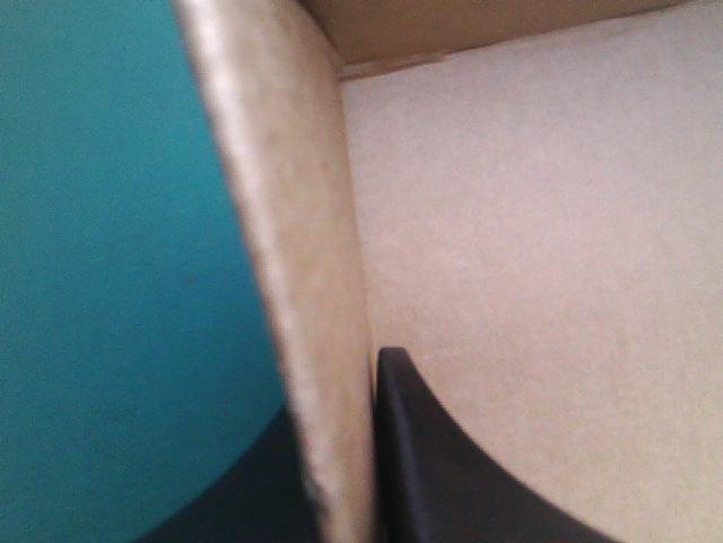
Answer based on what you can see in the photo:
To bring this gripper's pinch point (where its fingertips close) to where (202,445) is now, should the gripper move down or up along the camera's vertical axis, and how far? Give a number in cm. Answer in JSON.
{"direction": "down", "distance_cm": 5.8}

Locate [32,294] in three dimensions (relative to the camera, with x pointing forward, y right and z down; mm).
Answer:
(259, -149, 23)

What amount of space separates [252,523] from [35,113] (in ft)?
0.854

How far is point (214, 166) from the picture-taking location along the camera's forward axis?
25.5 centimetres

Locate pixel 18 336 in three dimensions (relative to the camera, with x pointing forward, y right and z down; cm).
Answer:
(25.9, -15.5, 4.3)

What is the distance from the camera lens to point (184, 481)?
250mm

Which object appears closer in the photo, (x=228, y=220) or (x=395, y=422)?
(x=395, y=422)

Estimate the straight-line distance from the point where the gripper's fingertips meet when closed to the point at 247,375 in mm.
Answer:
142

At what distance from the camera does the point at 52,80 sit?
26.2 cm

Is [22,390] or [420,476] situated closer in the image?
[420,476]

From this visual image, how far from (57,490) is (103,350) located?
0.066m

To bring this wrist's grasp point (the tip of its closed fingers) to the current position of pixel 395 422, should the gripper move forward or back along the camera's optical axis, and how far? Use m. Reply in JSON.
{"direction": "back", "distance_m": 0.033}

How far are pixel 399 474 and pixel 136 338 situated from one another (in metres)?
0.208

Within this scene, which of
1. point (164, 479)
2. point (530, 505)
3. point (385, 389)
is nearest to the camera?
point (530, 505)

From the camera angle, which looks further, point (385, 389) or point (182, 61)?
point (182, 61)

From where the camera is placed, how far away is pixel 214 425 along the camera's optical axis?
0.821 feet

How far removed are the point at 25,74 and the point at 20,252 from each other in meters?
0.084

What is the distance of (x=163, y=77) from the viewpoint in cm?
25.8

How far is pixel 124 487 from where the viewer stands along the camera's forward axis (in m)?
0.253

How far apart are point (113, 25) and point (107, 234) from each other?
97 mm

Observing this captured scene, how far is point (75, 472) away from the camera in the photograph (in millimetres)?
255

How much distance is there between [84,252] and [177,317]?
0.173 feet

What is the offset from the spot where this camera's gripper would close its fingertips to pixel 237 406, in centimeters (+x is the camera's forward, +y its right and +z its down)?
(12.9, -5.5, 4.1)

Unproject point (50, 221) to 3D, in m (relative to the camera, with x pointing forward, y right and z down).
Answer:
(0.260, -0.141, -0.010)

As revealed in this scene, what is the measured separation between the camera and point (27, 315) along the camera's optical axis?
0.851ft

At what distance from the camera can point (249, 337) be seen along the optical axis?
0.250 meters

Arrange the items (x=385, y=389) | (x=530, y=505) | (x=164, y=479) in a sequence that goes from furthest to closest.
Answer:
(x=164, y=479), (x=385, y=389), (x=530, y=505)
